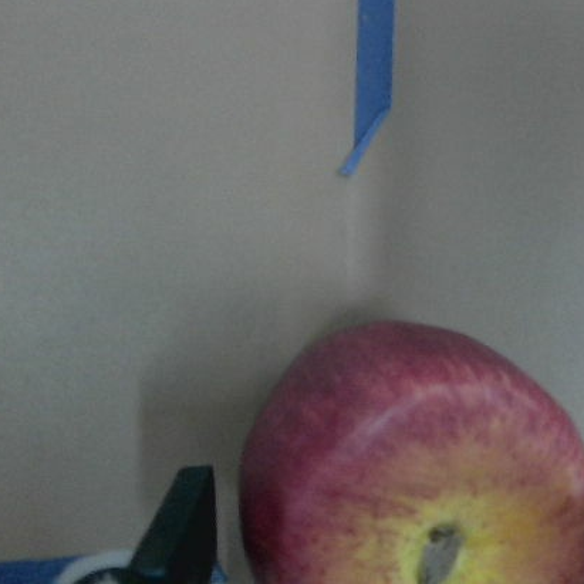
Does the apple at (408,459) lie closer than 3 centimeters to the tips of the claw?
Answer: no
